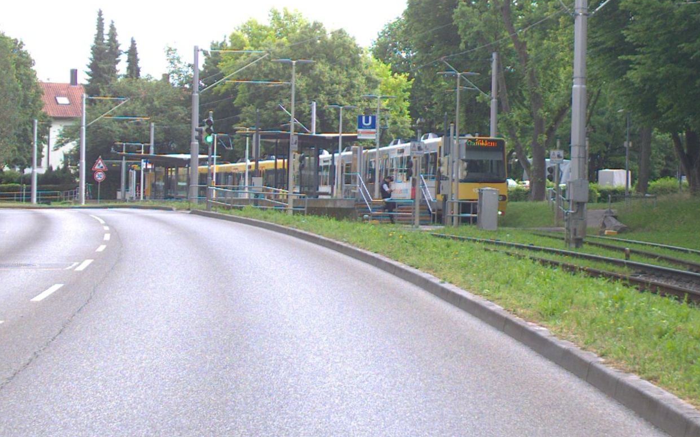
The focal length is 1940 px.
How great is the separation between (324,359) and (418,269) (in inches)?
419

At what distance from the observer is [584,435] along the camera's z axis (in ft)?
35.4

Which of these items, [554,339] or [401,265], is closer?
[554,339]

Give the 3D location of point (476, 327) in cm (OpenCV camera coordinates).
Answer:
(116, 100, 1775)

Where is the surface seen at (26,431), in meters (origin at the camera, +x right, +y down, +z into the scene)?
(-1.81, 1.19, 10.87)

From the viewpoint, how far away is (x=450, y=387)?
1306 cm

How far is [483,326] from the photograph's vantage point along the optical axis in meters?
17.9

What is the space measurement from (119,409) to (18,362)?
3089mm

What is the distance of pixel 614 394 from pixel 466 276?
10.7 meters

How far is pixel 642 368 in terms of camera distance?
12899 mm

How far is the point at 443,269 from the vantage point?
24.9 metres

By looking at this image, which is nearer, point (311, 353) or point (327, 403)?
point (327, 403)

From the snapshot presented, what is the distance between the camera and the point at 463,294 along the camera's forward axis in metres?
21.4

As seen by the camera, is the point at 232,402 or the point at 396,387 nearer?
the point at 232,402

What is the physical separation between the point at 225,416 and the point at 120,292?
464 inches

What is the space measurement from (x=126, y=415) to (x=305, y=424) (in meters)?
1.14

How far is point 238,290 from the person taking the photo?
23.1m

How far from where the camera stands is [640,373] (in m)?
12.6

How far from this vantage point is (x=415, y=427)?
439 inches

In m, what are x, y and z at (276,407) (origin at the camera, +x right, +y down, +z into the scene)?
(-0.45, 1.16, 11.95)

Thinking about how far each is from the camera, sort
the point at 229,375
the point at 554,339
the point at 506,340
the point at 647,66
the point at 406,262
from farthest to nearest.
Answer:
the point at 647,66 > the point at 406,262 > the point at 506,340 > the point at 554,339 > the point at 229,375

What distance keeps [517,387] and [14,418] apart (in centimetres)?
348

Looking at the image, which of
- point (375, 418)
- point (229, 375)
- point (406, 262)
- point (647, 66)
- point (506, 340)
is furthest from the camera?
point (647, 66)
